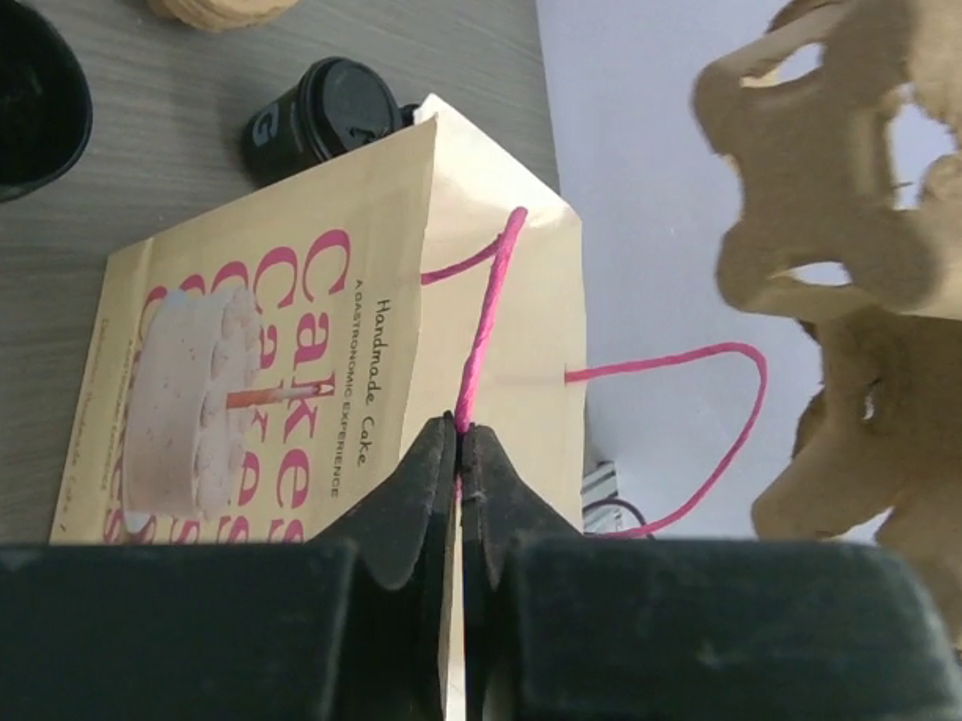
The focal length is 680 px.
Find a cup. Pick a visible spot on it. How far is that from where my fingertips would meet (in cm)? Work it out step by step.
Where the fingertips would meet: at (455, 429), depth ≈ 14.9 cm
Cup: at (335, 112), depth ≈ 44.5 cm
Ahead = object depth − fingertip depth = 44.5 − 14.9 = 29.6 cm
Right of the fingertips ≈ -8.3 cm
Down from the fingertips ≈ -17.3 cm
Straight-line distance = √(ahead² + right² + down²) = √(29.6² + (-8.3)² + (-17.3)²) = 35.3 cm
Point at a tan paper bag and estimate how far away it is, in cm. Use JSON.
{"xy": [264, 303], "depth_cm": 29.6}
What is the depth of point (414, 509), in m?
0.090
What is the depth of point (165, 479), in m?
0.317
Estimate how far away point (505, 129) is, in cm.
82.6
